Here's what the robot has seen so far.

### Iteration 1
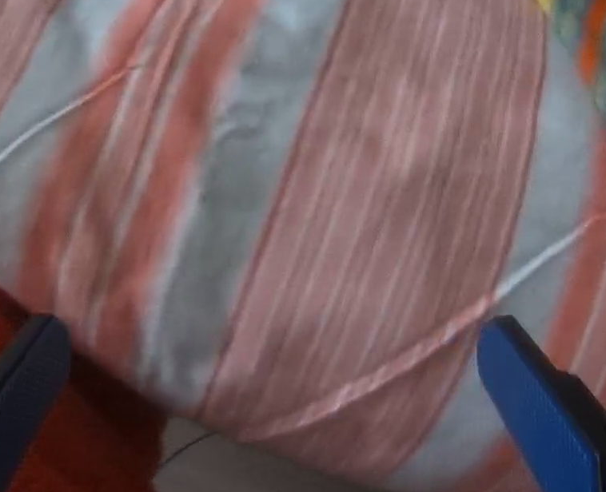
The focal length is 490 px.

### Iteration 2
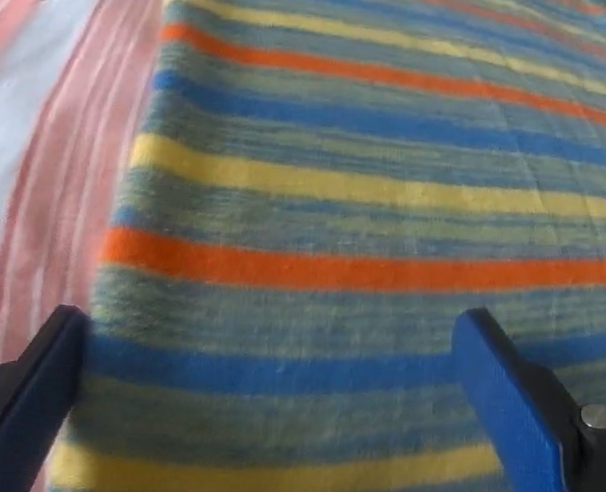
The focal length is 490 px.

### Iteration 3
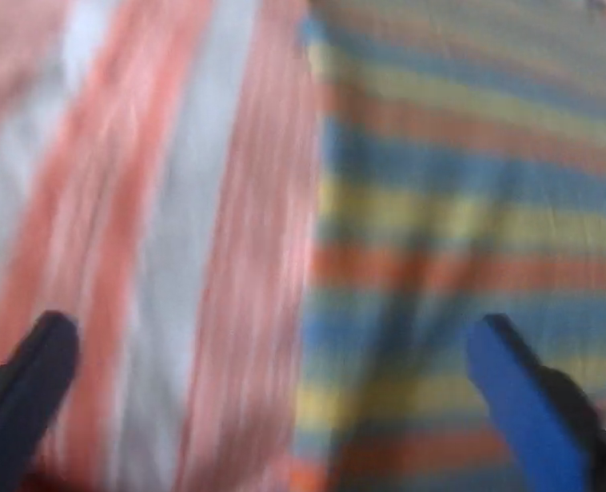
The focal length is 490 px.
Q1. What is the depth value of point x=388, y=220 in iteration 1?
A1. 16.4 cm

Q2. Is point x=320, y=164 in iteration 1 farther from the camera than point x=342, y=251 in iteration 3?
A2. no

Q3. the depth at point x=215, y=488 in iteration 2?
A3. 9.8 cm

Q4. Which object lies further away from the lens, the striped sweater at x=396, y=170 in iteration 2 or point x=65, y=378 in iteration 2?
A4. the striped sweater at x=396, y=170 in iteration 2

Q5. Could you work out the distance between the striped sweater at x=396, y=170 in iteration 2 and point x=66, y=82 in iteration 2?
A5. 11.4 cm

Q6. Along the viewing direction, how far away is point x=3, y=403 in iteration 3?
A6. 7.0 cm

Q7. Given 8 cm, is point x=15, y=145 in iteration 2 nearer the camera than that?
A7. no

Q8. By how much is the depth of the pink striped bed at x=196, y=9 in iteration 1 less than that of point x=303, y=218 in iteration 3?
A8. 2.9 cm

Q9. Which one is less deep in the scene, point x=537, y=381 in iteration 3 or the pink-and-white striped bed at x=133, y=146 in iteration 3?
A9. point x=537, y=381 in iteration 3

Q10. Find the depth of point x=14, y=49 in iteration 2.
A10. 15.0 cm

